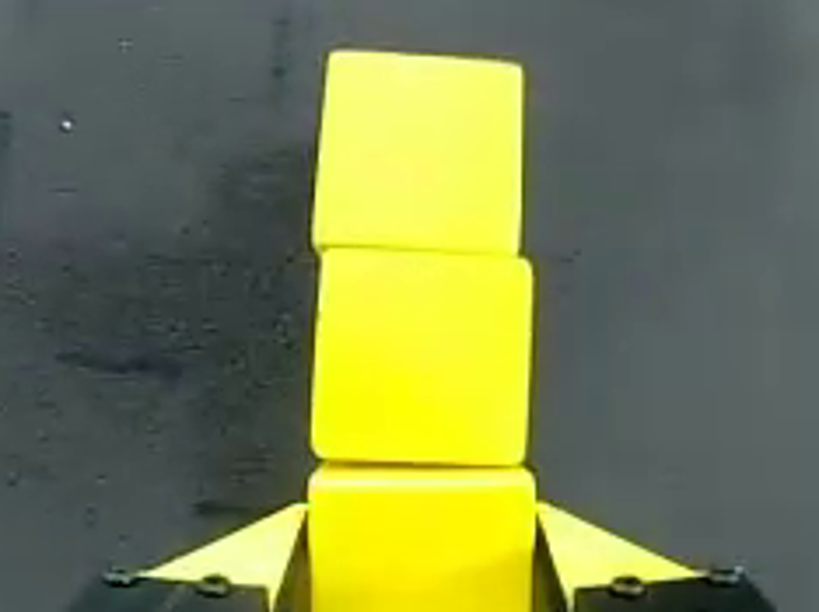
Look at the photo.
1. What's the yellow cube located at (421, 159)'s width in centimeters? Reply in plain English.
The real-world width of the yellow cube located at (421, 159) is close to 2.8 cm.
